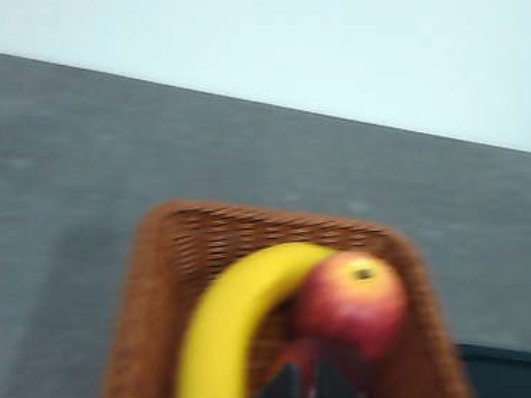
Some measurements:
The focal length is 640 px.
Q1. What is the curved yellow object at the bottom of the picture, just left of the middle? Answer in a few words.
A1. A banana, real or fake

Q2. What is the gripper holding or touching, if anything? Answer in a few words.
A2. Unclear; its tips are by a dark red object

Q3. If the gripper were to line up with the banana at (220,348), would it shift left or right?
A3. Left.

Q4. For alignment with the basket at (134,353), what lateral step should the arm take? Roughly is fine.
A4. Left by 9 cm.

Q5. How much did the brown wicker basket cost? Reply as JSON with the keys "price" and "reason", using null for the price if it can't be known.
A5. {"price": null, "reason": "The photo doesn't show what the basket cost."}

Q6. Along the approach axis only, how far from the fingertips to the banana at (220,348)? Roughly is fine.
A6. Roughly 20 cm.

